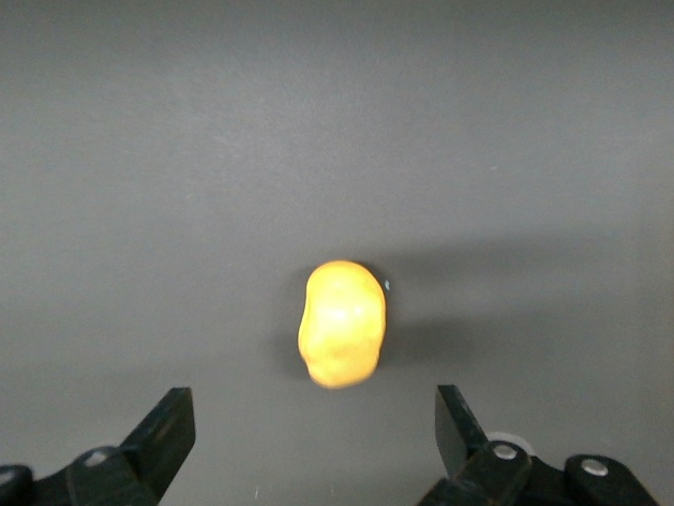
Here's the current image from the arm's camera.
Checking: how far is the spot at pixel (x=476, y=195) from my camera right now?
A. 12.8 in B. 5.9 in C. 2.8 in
A
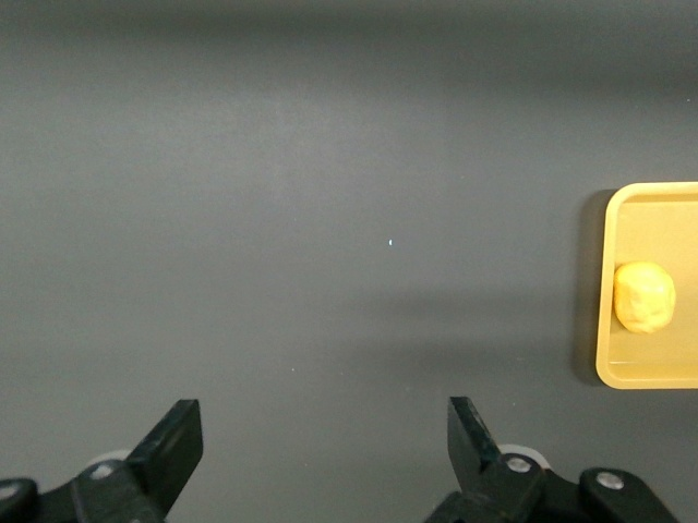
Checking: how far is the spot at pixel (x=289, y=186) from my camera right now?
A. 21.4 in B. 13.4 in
A
